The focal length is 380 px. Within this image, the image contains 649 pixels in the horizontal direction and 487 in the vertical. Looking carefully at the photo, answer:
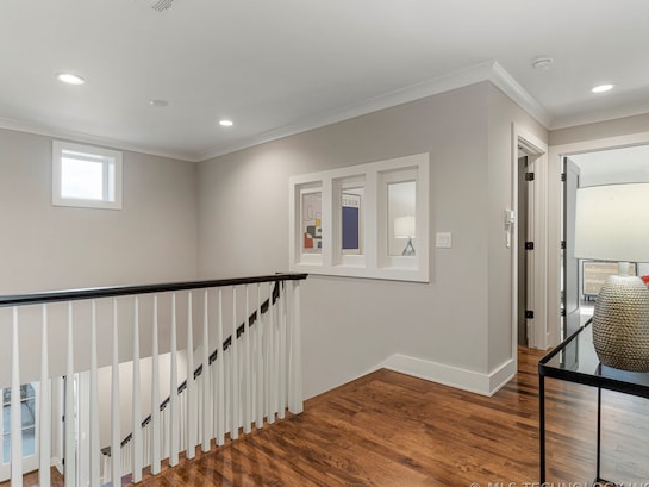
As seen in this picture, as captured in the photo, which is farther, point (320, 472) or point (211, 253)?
point (211, 253)

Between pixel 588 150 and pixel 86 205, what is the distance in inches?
219

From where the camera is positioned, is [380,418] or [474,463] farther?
[380,418]

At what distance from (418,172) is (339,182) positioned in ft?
2.97

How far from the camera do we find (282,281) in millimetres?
2667

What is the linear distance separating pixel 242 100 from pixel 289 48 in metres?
1.07

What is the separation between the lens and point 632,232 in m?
1.35

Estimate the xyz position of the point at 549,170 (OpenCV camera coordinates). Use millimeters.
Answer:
(2374, -767, 4063)

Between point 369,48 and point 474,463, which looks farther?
point 369,48

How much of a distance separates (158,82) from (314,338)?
9.17 ft

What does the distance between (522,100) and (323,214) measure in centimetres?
205

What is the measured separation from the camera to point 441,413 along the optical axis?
2.57m

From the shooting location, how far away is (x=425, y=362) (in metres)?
3.16

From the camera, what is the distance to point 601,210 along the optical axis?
141cm

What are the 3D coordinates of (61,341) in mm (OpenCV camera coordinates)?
(-2953, 1095, 4208)

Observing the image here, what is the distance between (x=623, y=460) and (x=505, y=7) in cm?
252

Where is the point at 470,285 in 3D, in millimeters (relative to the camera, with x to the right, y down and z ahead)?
(1122, 320, 2934)

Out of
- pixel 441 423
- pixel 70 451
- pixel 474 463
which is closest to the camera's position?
pixel 70 451

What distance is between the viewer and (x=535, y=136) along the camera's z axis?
12.1 feet

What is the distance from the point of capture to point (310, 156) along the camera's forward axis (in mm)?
4062

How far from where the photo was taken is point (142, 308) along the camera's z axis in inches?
191

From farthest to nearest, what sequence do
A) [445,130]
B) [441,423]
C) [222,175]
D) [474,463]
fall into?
[222,175] > [445,130] > [441,423] > [474,463]

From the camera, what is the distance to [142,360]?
5.19 metres
